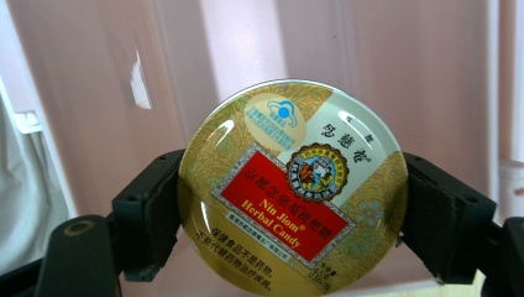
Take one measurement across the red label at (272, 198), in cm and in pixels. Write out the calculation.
Real size ≈ 3.1 cm
Edge pixels: (239, 172), (328, 243)
Apparent size = √((328 − 239)² + (243 − 172)²) = 114 px
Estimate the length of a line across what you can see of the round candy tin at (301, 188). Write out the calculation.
Real size ≈ 6.1 cm
Edge pixels: (178, 188), (405, 188)
Apparent size = 405 − 178 = 227 px
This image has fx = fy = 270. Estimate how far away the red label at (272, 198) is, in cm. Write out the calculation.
Depth = focal length × real size ÷ apparent size = 270 × 3.1 ÷ 114 = 7.3 cm
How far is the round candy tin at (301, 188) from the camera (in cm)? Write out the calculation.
Depth = focal length × real size ÷ apparent size = 270 × 6.1 ÷ 227 = 7.3 cm
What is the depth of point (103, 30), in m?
0.204
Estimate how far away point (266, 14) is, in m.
0.201
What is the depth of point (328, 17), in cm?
20.0
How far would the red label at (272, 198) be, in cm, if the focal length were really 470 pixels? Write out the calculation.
Depth = focal length × real size ÷ apparent size = 470 × 3.1 ÷ 114 = 12.8 cm
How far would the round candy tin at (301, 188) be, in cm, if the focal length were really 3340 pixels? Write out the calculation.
Depth = focal length × real size ÷ apparent size = 3340 × 6.1 ÷ 227 = 89.8 cm
